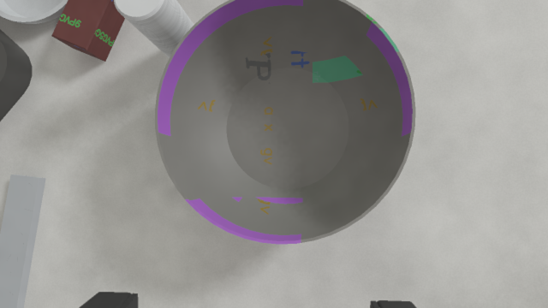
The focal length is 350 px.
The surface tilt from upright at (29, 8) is 90 degrees.
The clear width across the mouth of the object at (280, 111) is 12 centimetres.
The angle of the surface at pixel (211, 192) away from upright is 25 degrees.
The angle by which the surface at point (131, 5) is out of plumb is 90 degrees.
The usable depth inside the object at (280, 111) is 5 centimetres.
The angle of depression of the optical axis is 82 degrees.
